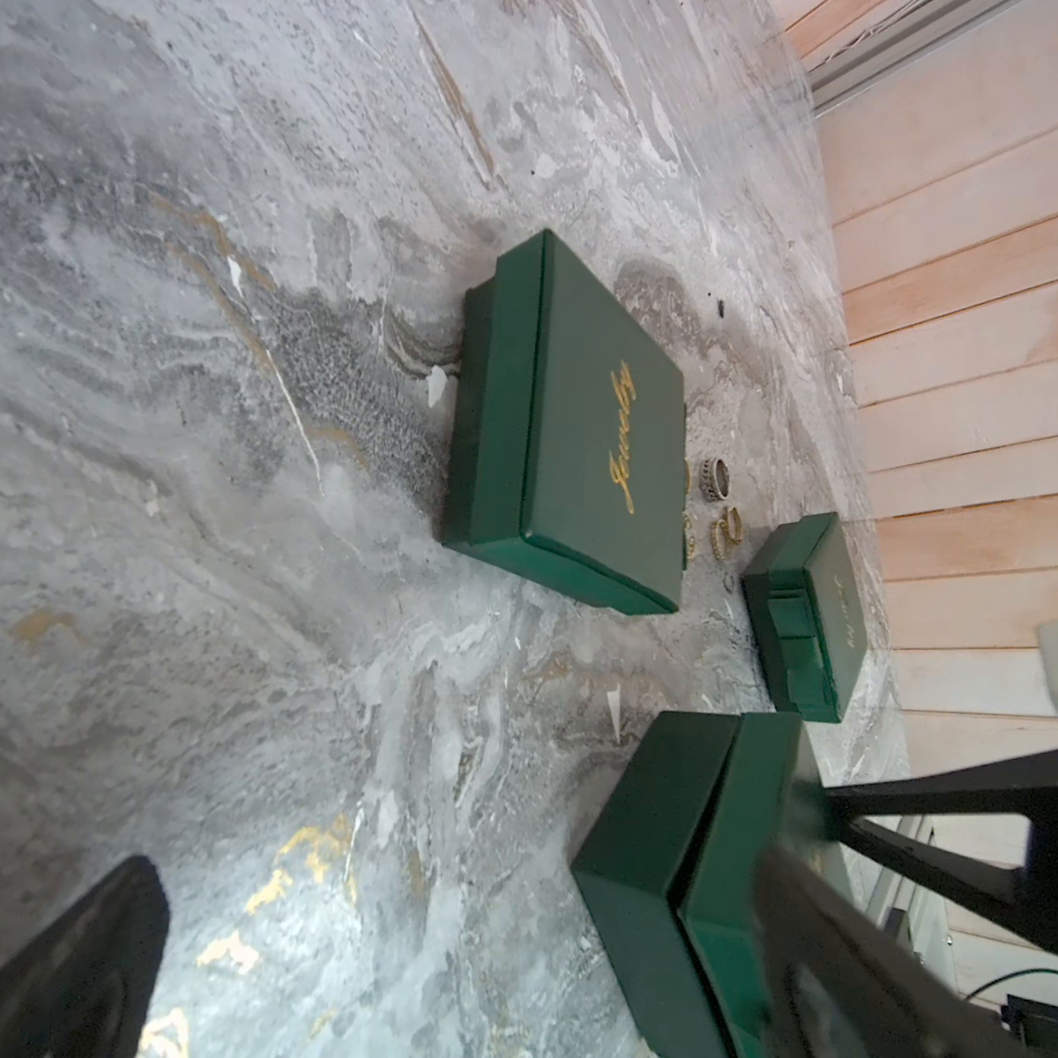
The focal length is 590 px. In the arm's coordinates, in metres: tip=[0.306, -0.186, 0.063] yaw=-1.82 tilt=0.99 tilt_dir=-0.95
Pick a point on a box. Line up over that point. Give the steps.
Box: pixel (639, 880)
Going straight down, the gripper lands at: (300, 828)
Error right in the picture ~ 0.103 m
Error up in the picture ~ -0.026 m
Picture right, in the arm's axes = (cos(yaw), sin(yaw)) = (cos(-1.82), sin(-1.82)) = (-0.247, -0.969)
Picture up, in the arm's axes = (-sin(yaw), cos(yaw)) = (0.969, -0.247)
Move = error right * picture right + error up * picture up = 0.103 * (-0.247, -0.969) + (-0.026) * (0.969, -0.247) = (-0.051, -0.093) m
New position = tip + move = (0.306, -0.186) + (-0.051, -0.093) = (0.255, -0.279) m
Distance to move = sqrt((-0.051)**2 + (-0.093)**2) = 0.106 m
Already lined up (within 0.02 m)? 0.106 >= 0.02, so no
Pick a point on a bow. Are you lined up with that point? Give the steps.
Bow: pixel (808, 623)
Going straight down, the gripper lands at: (300, 828)
Error right in the picture ~ 0.265 m
Error up in the picture ~ 0.055 m
Picture right, in the arm's axes = (cos(yaw), sin(yaw)) = (cos(-1.82), sin(-1.82)) = (-0.247, -0.969)
Picture up, in the arm's axes = (-sin(yaw), cos(yaw)) = (0.969, -0.247)
Move = error right * picture right + error up * picture up = 0.265 * (-0.247, -0.969) + 0.055 * (0.969, -0.247) = (-0.012, -0.270) m
New position = tip + move = (0.306, -0.186) + (-0.012, -0.270) = (0.294, -0.456) m
Distance to move = sqrt((-0.012)**2 + (-0.270)**2) = 0.270 m
Lined up (within 0.02 m)? 0.270 >= 0.02, so no
